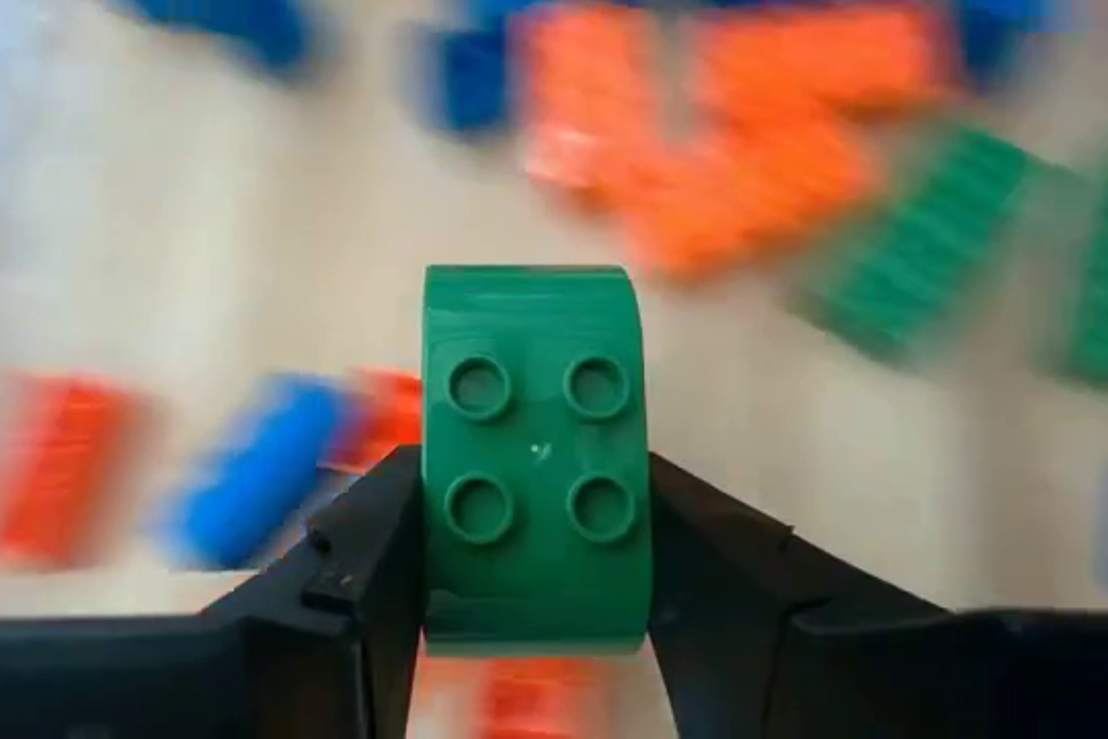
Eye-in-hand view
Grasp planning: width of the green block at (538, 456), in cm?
Approx. 3.1 centimetres.
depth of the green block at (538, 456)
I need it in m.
Approx. 0.091 metres.
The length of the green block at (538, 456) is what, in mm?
Approx. 56 millimetres.
